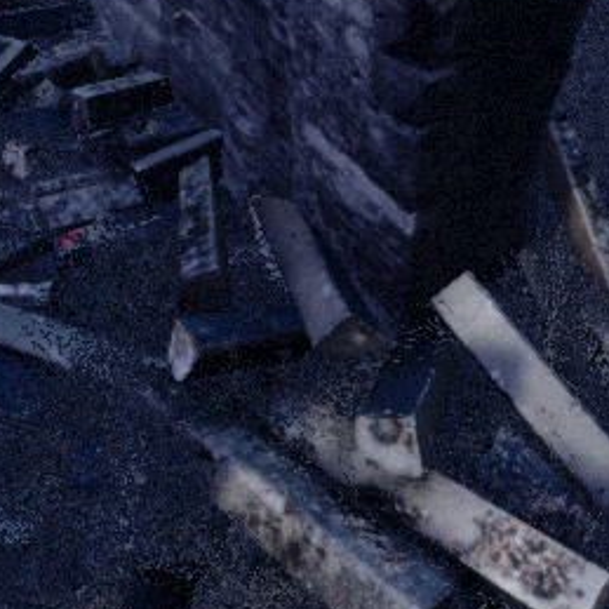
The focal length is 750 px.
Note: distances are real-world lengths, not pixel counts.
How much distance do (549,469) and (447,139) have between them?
50.4 inches

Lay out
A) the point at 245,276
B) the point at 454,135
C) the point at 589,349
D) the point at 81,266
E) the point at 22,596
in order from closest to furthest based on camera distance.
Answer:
the point at 454,135, the point at 22,596, the point at 589,349, the point at 245,276, the point at 81,266

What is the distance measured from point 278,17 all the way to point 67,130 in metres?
1.98

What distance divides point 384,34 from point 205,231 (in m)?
1.42

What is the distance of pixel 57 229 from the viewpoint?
404 centimetres

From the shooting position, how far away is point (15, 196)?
4165 millimetres

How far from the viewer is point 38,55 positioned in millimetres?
4595

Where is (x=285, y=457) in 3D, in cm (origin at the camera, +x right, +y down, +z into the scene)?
(-7, 55, 300)

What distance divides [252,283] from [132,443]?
89 centimetres

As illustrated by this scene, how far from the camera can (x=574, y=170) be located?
3.68m

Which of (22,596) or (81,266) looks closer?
(22,596)

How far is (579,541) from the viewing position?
2.73 metres

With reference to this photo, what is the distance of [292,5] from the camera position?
2.75 meters

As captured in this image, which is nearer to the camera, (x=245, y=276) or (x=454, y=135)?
(x=454, y=135)

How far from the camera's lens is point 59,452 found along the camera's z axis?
3077 mm

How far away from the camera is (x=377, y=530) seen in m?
2.69

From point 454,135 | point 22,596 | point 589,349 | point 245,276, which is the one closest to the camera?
point 454,135

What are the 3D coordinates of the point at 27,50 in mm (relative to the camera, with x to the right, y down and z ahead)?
(-1724, -1598, 4528)

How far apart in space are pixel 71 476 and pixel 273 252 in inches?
49.9

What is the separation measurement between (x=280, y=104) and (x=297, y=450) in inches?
59.3

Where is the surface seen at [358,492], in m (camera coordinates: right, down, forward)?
(0.20, 0.66, 2.88)

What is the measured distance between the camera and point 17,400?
343 centimetres
